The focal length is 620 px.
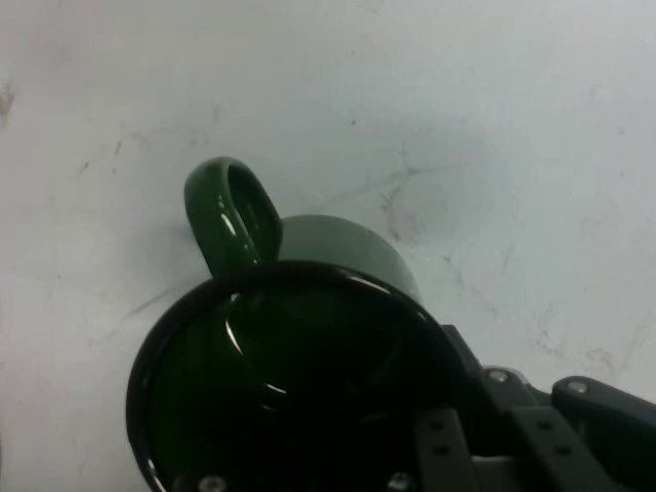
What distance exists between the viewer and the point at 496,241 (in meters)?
0.249

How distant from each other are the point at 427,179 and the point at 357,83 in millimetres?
47

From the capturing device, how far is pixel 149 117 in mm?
249

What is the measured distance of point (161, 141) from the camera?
0.250 m

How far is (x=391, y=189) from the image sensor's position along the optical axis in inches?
9.80

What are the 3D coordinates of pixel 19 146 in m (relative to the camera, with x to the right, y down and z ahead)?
(-0.124, -0.040, 0.252)

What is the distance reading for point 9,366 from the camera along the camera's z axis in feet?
0.856

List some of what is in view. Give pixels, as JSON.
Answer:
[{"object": "handle", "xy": [233, 213]}]

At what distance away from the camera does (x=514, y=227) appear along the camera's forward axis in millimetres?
249

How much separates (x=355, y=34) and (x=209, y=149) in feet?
0.240

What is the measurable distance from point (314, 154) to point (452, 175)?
5.6cm

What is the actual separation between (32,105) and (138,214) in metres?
0.060

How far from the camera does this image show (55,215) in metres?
0.254

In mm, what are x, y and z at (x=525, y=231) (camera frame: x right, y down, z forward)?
(78, -6, 249)

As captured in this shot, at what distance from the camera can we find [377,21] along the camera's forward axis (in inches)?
9.56
